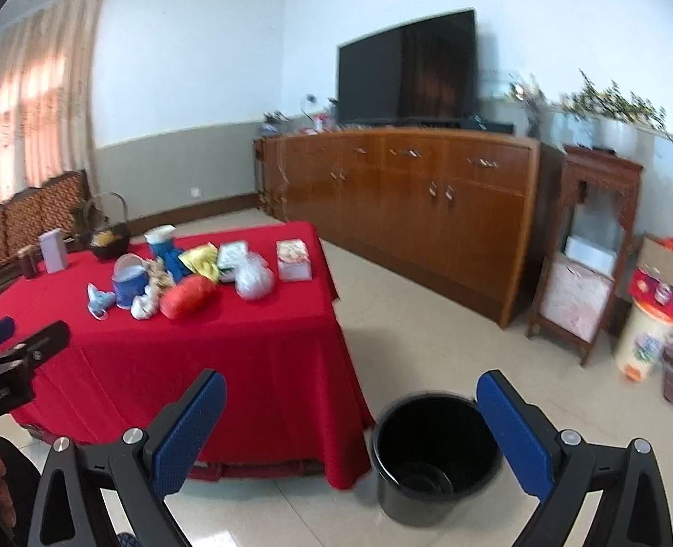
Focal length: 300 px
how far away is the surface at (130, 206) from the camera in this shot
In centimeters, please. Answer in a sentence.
In this image, the depth of the surface at (130, 206) is roughly 241.3 centimeters.
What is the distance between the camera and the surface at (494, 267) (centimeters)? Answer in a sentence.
The distance from the camera to the surface at (494, 267) is 108.9 centimeters.
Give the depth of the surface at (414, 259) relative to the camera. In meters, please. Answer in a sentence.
The surface at (414, 259) has a depth from the camera of 1.460 meters.
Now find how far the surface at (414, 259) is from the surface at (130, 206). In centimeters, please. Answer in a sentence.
Going straight from the surface at (130, 206) to the surface at (414, 259) covers 269.3 centimeters.
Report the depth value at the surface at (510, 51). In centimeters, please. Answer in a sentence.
The depth of the surface at (510, 51) is 102.3 centimeters.
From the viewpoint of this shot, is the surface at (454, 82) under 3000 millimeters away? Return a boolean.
true
